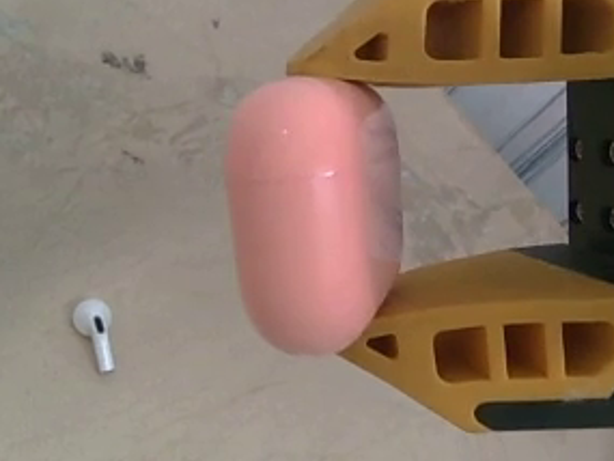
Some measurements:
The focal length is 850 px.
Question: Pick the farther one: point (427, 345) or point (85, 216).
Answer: It's point (85, 216).

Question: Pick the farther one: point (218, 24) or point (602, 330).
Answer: It's point (218, 24).

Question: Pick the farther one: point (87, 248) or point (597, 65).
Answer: It's point (87, 248).

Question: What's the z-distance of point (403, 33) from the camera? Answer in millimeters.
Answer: Estimated at 146 mm.

